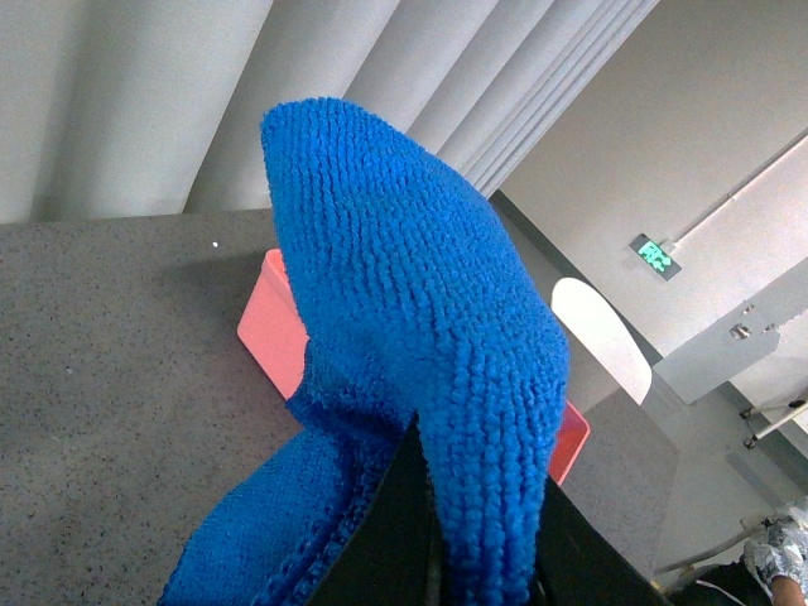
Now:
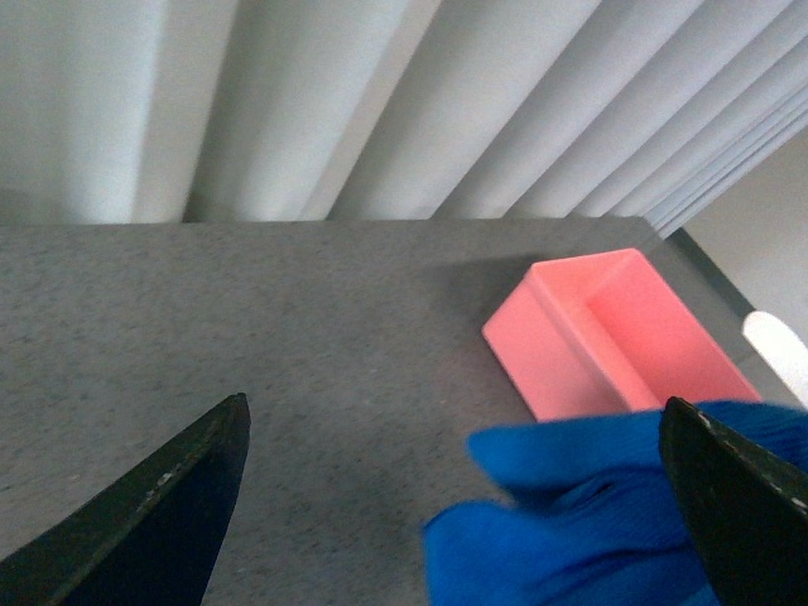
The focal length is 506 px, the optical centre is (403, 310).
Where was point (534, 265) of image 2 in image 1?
[268, 254]
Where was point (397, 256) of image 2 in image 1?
[126, 259]
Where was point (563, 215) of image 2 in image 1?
hidden
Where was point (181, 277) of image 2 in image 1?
out of view
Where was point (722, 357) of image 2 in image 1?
hidden
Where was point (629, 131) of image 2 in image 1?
[390, 108]
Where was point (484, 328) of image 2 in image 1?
[238, 329]
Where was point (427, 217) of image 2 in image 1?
[174, 212]
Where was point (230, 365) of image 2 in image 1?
out of view
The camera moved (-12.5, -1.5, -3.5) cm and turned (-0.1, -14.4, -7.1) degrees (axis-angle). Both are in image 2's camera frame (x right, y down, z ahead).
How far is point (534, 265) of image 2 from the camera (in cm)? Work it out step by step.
Match in image 1: (268, 254)
Lens distortion: small
Without the rotation = (268, 254) rotated by (0.1, 14.4, 7.1) degrees = (406, 247)
Disparity in x = 406 - 534 = -128 px
Pixels from centre = 406 - 403 = 3 px
Depth = (focal length * move right - pixels from centre * move ahead) / disparity = (506 * (-12.5) - 3 * (-3.5)) / (-128) = (-6325 - (-10.5)) / (-128) = -6314.5 / (-128) = 49.3 cm
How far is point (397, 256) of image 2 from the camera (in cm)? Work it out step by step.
Match in image 1: (126, 259)
Lens distortion: small
Without the rotation = (126, 259) rotated by (0.1, 14.4, 7.1) degrees = (281, 240)
Disparity in x = 281 - 397 = -116 px
Pixels from centre = 281 - 403 = -122 px
Depth = (focal length * move right - pixels from centre * move ahead) / disparity = (506 * (-12.5) - (-122) * (-3.5)) / (-116) = (-6325 - 427) / (-116) = -6752 / (-116) = 58.2 cm
